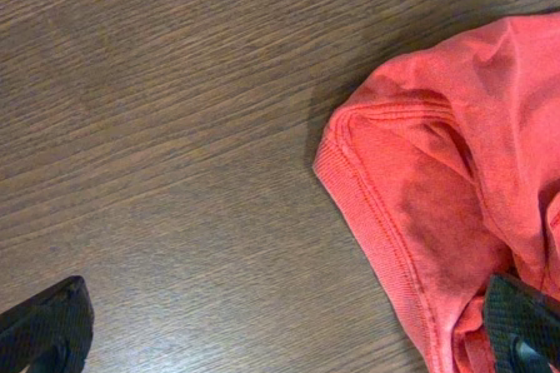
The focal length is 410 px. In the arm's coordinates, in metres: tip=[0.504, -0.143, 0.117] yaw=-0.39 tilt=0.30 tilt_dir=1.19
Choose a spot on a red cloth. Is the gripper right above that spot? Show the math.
Red cloth: pixel (503, 163)
Spot straight below the gripper: (289, 181)
Offset right in the picture ≈ 0.099 m
Offset up in the picture ≈ 0.016 m
Picture right, in the arm's axes = (cos(yaw), sin(yaw)) = (cos(-0.39), sin(-0.39)) = (0.925, -0.380)
Picture up, in the arm's axes = (-sin(yaw), cos(yaw)) = (0.380, 0.925)
Move = offset right × picture right + offset up × picture up = 0.099 × (0.925, -0.380) + 0.016 × (0.380, 0.925) = (0.098, -0.023) m
Goal = tip + move = (0.504, -0.143) + (0.098, -0.023) = (0.602, -0.166) m
Length of the move = √(0.098² + (-0.023)²) = 0.101 m
Lined up (within 0.02 m)? 0.101 ≥ 0.02, so no
